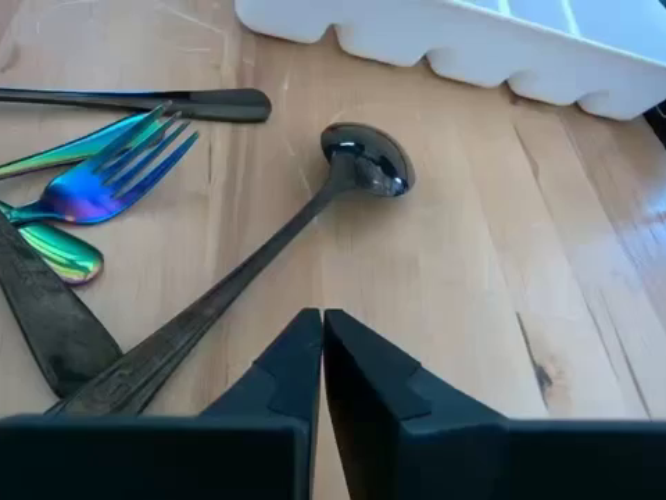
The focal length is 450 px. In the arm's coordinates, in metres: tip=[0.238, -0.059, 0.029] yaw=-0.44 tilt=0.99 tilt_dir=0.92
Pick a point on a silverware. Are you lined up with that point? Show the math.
Silverware: at (90, 193)
Where the gripper would land if lowered vertically: (264, 384)
Error right in the picture ≈ -0.063 m
Error up in the picture ≈ 0.054 m
Picture right, in the arm's axes = (cos(yaw), sin(yaw)) = (cos(-0.44), sin(-0.44)) = (0.905, -0.426)
Picture up, in the arm's axes = (-sin(yaw), cos(yaw)) = (0.426, 0.905)
Move = error right × picture right + error up × picture up = -0.063 × (0.905, -0.426) + 0.054 × (0.426, 0.905) = (-0.034, 0.076) m
Target = tip + move = (0.238, -0.059) + (-0.034, 0.076) = (0.204, 0.017) m
Length of the move = √((-0.034)² + 0.076²) = 0.083 m
Lined up (within 0.02 m)? 0.083 ≥ 0.02, so no
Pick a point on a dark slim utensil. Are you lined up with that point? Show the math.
Dark slim utensil: at (371, 167)
Where the gripper would land if lowered vertically: (264, 384)
Error right in the picture ≈ 0.039 m
Error up in the picture ≈ 0.085 m
Picture right, in the arm's axes = (cos(yaw), sin(yaw)) = (cos(-0.44), sin(-0.44)) = (0.905, -0.426)
Picture up, in the arm's axes = (-sin(yaw), cos(yaw)) = (0.426, 0.905)
Move = error right × picture right + error up × picture up = 0.039 × (0.905, -0.426) + 0.085 × (0.426, 0.905) = (0.072, 0.060) m
Target = tip + move = (0.238, -0.059) + (0.072, 0.060) = (0.310, 0.001) m
Length of the move = √(0.072² + 0.060²) = 0.094 m
Lined up (within 0.02 m)? 0.094 ≥ 0.02, so no
